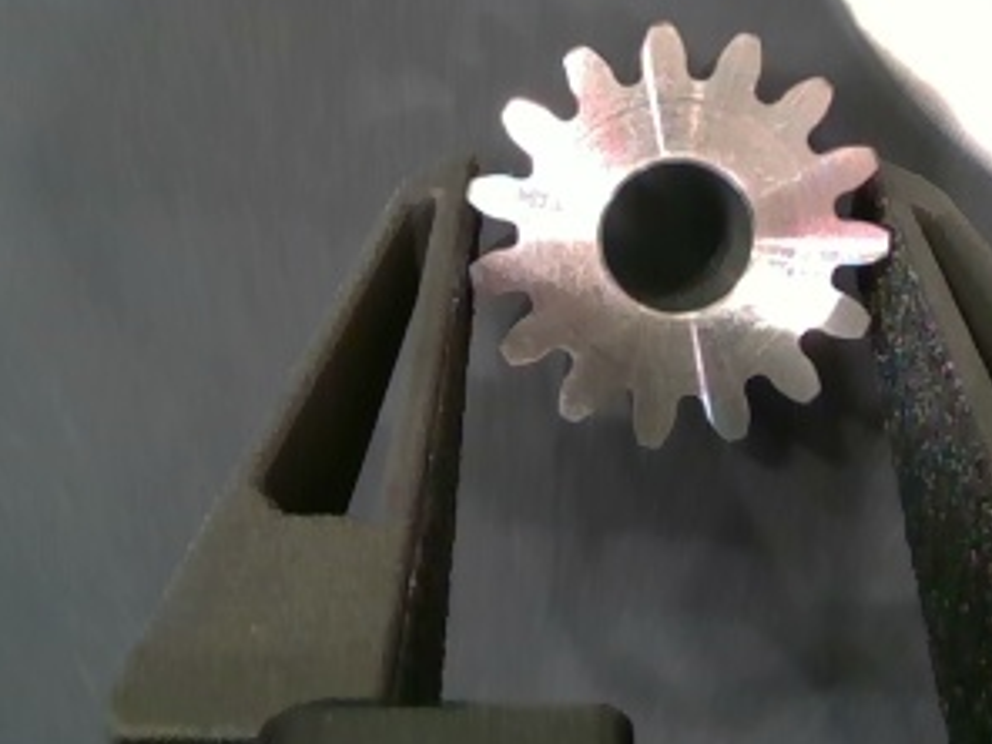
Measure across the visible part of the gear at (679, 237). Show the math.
Real span ≈ 3.9 cm
Opposite edges: (662, 24), (693, 395)
Span in the image = √((693 - 662)² + (395 - 24)²) = 372 px
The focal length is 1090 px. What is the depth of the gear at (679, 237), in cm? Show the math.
Distance = focal length × real span / span in the image = 1090 × 3.9 / 372 = 11.4 cm
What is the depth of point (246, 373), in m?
0.148
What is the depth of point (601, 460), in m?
0.147
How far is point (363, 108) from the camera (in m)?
0.146
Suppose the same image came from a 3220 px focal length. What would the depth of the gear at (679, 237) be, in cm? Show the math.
Distance = focal length × real span / span in the image = 3220 × 3.9 / 372 = 33.8 cm
